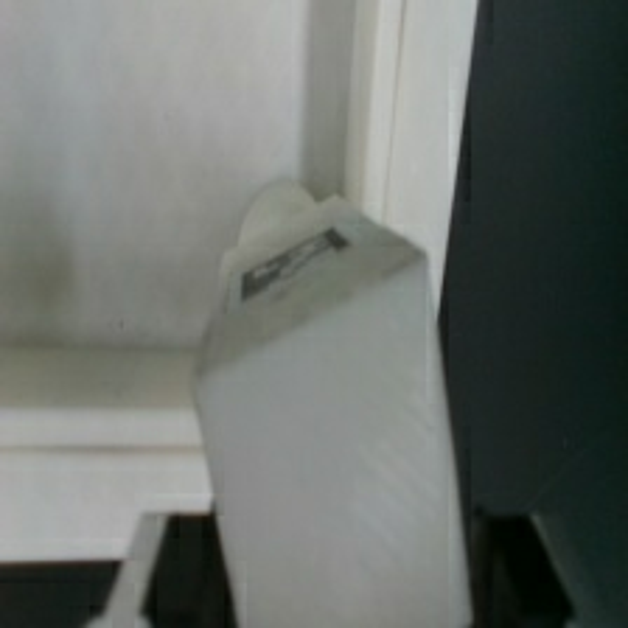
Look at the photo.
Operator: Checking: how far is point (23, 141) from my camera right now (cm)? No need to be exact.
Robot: Seen from the camera, point (23, 141) lies at a depth of 13 centimeters.
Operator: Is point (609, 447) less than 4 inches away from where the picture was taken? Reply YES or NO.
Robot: NO
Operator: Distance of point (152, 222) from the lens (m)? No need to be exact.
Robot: In camera coordinates, point (152, 222) has a depth of 0.14 meters.
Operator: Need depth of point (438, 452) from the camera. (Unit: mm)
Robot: The camera sees point (438, 452) at a depth of 67 millimeters.
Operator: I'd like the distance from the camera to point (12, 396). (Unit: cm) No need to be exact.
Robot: The range from the camera to point (12, 396) is 12 centimeters.
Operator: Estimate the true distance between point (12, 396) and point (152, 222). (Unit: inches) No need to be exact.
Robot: A string stretched from point (12, 396) to point (152, 222) would measure 2 inches.
